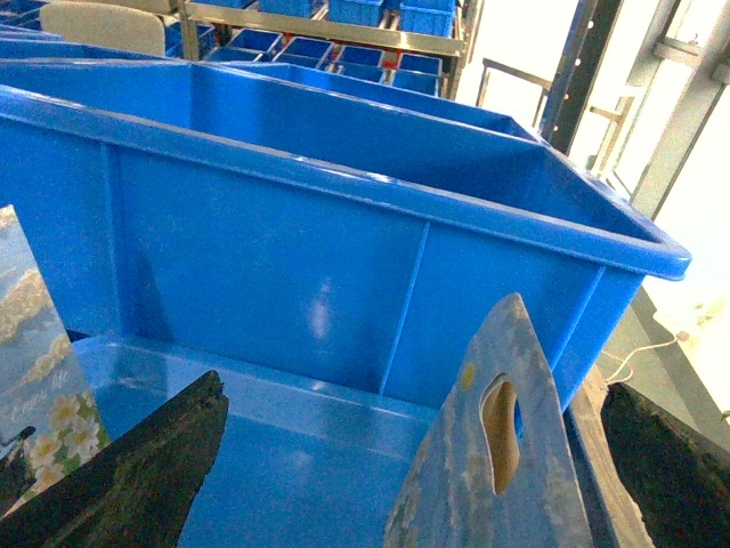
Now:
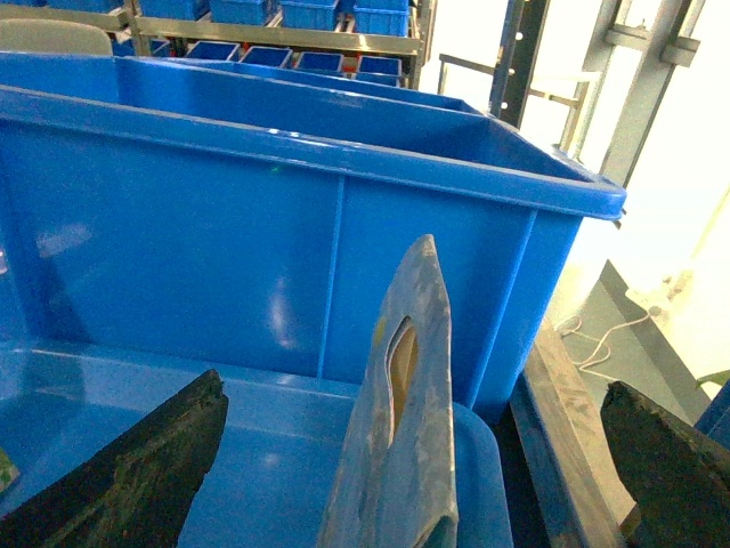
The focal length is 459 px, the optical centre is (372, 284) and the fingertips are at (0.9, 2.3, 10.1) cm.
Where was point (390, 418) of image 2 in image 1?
[489, 463]
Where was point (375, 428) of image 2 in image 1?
[473, 469]
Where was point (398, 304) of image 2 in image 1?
[491, 358]
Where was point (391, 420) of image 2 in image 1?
[491, 465]
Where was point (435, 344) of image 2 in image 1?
[544, 412]
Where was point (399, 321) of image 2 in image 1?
[494, 375]
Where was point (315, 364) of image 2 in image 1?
[378, 381]
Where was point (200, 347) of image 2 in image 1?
[267, 355]
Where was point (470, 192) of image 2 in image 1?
[546, 245]
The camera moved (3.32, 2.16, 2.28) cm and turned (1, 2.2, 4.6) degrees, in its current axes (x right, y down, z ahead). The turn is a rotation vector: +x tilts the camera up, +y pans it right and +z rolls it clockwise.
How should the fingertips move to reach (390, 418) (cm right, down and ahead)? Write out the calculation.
Same point in image 1: (489, 463)
Lens distortion: small
Without the rotation = (489, 463) rotated by (-1, -2.2, -4.6) degrees = (485, 461)
Shift in x = 485 − 390 = 95 px
Pixels from centre = 485 − 372 = 113 px
Depth = (focal length × move right − pixels from centre × move ahead) ÷ shift = (459 × 3.32 − 113 × 2.28) ÷ 95 = (1523.88 − 257.64) ÷ 95 = 1266.24 ÷ 95 = 13.3 cm
Right of the camera = (x − centre x) × depth ÷ focal length = (390 − 372) × 13.3 ÷ 459 = 0.5 cm
Down from the camera = (y − centre y) × depth ÷ focal length = (418 − 284) × 13.3 ÷ 459 = 3.9 cm
From the fingertips = (right, down, depth) − fingertips = (0.5, 3.9, 13.3) − (0.9, 2.3, 10.1) = (-0.4, 1.6, 3.2) cm
Between the fingers? no
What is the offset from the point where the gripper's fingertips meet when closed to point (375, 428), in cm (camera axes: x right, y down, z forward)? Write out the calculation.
Same point in image 1: (473, 469)
Lens distortion: small
Without the rotation = (473, 469) rotated by (-1, -2.2, -4.6) degrees = (470, 469)
Shift in x = 470 − 375 = 95 px
Pixels from centre = 470 − 372 = 98 px
Depth = (focal length × move right − pixels from centre × move ahead) ÷ shift = (459 × 3.32 − 98 × 2.28) ÷ 95 = (1523.88 − 223.44) ÷ 95 = 1300.44 ÷ 95 = 13.7 cm
Right of the camera = (x − centre x) × depth ÷ focal length = (375 − 372) × 13.7 ÷ 459 = 0.1 cm
Down from the camera = (y − centre y) × depth ÷ focal length = (428 − 284) × 13.7 ÷ 459 = 4.3 cm
From the fingertips = (right, down, depth) − fingertips = (0.1, 4.3, 13.7) − (0.9, 2.3, 10.1) = (-0.8, 2.0, 3.6) cm
Between the fingers? no
